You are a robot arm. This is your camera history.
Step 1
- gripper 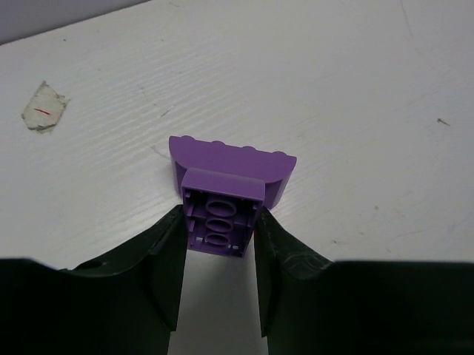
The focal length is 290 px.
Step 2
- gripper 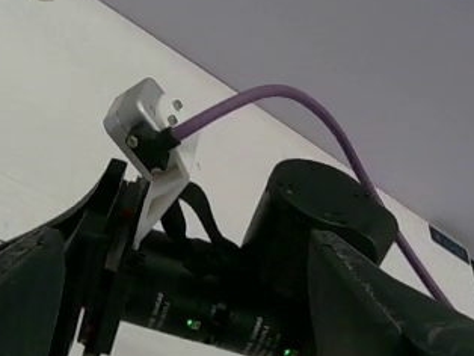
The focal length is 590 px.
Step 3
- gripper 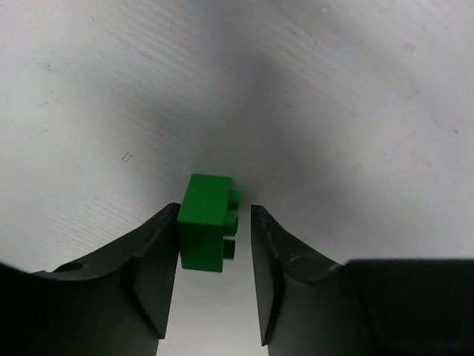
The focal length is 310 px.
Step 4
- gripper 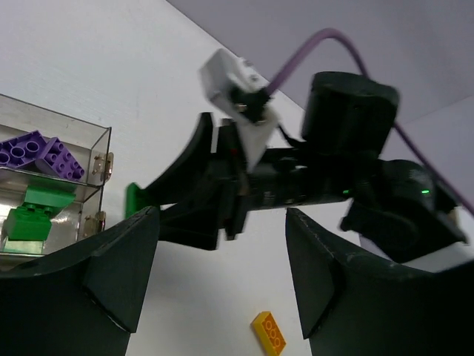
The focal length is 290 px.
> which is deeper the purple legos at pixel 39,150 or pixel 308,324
the purple legos at pixel 39,150
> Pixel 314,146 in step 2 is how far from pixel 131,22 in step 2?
approx. 12.9 inches
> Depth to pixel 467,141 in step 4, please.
approx. 31.5 inches
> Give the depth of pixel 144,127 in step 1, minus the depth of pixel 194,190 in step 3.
1.5 inches
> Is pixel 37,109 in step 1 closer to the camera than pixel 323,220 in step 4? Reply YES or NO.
YES
